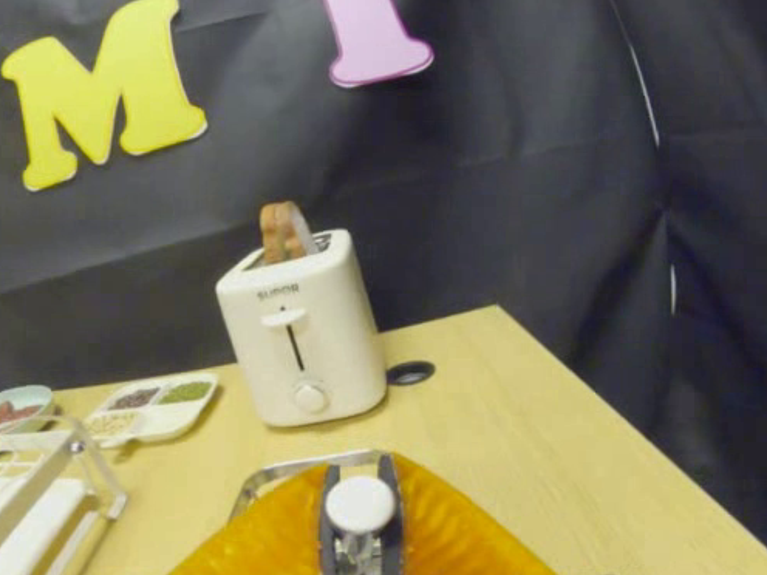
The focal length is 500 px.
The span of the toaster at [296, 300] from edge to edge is 13 centimetres.
